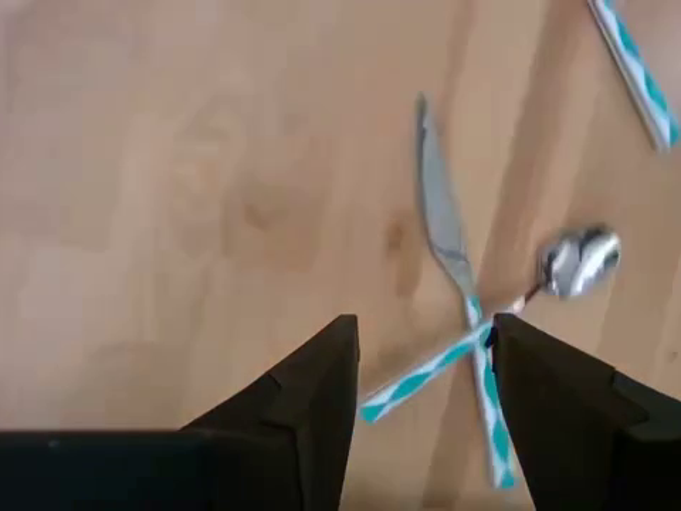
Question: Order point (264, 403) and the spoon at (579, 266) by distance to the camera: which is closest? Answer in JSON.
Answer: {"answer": "point (264, 403)"}

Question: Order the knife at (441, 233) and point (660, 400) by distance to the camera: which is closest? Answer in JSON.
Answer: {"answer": "point (660, 400)"}

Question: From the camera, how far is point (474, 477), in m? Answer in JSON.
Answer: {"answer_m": 0.265}

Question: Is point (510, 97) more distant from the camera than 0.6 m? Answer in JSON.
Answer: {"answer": false}

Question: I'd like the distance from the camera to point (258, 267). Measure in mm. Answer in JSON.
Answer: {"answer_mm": 226}

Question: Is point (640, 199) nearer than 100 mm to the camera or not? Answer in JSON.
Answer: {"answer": false}

